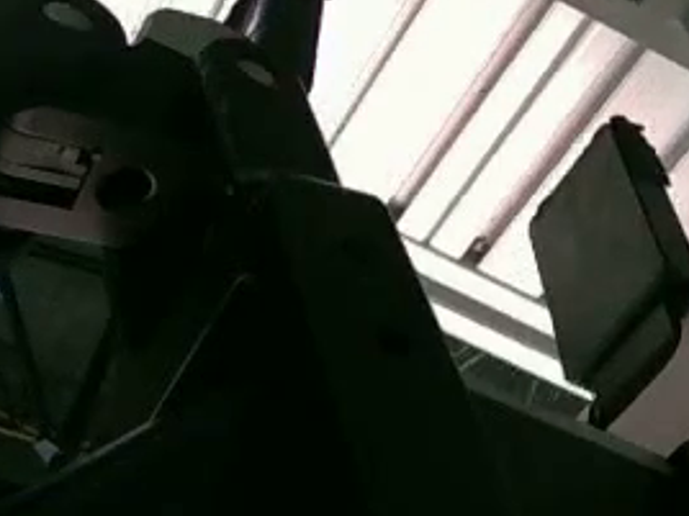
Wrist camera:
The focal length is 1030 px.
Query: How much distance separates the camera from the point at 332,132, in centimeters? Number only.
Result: 39.9
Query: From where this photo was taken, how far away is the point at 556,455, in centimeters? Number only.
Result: 9.0
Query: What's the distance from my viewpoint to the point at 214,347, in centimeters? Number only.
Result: 9.2
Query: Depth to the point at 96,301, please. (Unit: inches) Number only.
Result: 60.1
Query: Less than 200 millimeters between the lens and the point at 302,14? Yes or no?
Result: Yes.
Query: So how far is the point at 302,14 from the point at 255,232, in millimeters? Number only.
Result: 52
